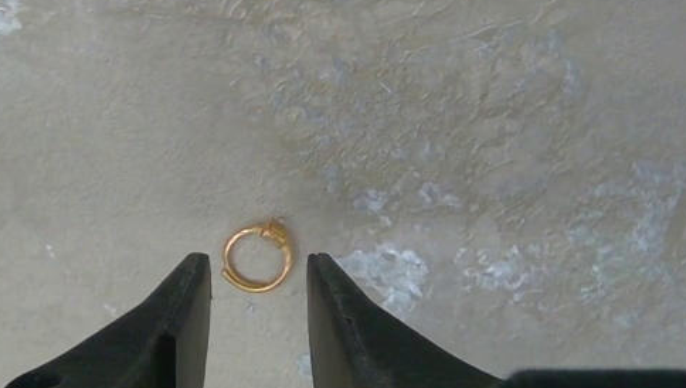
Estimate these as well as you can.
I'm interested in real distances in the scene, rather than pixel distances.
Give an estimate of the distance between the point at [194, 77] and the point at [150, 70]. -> 1.3 centimeters
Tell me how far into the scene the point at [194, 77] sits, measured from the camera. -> 17.3 centimeters
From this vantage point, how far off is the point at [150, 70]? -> 17.2 centimeters
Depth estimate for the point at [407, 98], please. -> 18.0 centimeters
